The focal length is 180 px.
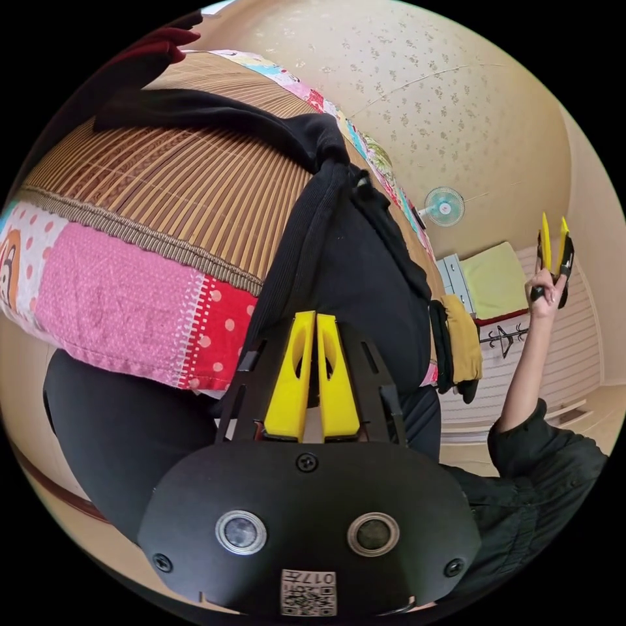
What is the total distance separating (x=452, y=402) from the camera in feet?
6.968

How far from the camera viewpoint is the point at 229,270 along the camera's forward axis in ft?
0.422

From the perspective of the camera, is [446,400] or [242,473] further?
[446,400]

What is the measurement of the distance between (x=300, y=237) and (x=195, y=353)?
0.466 ft

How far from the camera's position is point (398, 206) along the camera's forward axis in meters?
0.904

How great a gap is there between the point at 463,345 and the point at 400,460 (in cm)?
73.1

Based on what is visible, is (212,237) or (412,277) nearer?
(212,237)

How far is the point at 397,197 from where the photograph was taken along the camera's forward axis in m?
0.994

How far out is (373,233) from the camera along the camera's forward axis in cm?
34.0

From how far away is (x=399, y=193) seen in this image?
3.854ft

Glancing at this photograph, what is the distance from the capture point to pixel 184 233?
0.344ft

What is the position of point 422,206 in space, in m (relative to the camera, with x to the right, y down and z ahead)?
(1.146, -1.211, 1.556)

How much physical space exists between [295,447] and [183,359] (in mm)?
100

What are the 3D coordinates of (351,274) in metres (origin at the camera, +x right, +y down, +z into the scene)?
(0.049, -0.062, 0.248)

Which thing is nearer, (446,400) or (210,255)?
(210,255)

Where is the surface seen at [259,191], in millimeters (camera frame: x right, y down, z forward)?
(-62, -140, 167)

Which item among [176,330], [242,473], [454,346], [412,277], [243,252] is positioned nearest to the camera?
[242,473]

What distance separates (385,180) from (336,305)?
1.215 meters

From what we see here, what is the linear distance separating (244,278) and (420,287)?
18.24 inches

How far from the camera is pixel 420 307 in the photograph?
1.481 feet

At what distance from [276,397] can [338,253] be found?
8.34 inches

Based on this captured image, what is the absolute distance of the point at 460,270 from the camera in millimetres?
1999

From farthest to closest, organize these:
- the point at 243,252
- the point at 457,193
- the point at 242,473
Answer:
the point at 457,193 > the point at 243,252 > the point at 242,473
